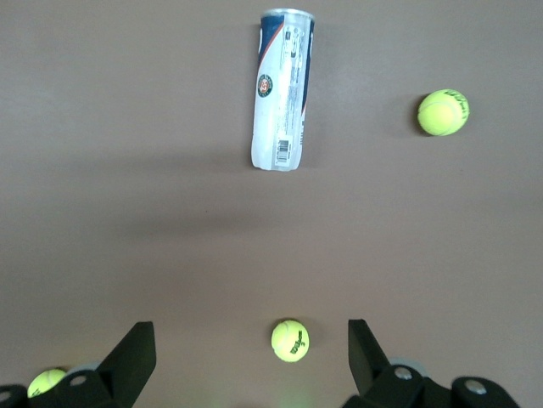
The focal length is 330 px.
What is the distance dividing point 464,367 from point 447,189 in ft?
1.241

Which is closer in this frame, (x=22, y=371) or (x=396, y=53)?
(x=396, y=53)

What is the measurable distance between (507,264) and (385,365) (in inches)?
24.28

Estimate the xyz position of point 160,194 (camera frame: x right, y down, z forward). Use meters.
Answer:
(-0.189, -0.019, 0.551)

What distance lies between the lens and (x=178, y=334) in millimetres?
626

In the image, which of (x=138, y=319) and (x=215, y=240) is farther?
(x=138, y=319)

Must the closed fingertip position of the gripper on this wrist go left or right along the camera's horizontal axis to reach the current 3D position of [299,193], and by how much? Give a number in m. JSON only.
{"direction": "right", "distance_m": 0.054}

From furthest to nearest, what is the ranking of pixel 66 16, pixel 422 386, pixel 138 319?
1. pixel 138 319
2. pixel 66 16
3. pixel 422 386

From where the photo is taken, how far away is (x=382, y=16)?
48.0 cm

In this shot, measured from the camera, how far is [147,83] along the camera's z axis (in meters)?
0.502

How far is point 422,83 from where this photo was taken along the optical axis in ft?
1.658

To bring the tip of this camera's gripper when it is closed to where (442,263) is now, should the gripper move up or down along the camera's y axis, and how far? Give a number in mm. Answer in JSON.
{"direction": "down", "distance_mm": 44}

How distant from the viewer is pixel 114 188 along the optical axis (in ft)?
1.796

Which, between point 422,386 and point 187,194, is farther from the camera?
point 187,194

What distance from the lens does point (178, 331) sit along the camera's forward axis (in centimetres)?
62.4

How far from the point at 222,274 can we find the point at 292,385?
0.281m

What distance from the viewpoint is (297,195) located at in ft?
1.816

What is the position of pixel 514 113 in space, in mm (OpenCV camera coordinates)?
(384, -146, 518)

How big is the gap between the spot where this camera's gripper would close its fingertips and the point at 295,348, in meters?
0.448

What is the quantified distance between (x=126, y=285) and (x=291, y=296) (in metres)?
0.302

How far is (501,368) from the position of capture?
2.145 ft

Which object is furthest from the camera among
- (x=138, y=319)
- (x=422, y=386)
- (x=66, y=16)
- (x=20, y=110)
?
(x=138, y=319)

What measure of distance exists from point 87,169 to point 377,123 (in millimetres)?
479

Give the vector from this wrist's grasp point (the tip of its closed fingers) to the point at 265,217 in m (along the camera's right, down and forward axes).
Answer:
(-0.004, -0.040, 0.400)

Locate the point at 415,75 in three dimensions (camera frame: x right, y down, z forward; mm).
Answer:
(218, -200, 502)

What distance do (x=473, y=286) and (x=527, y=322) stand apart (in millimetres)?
141

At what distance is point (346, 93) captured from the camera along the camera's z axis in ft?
1.672
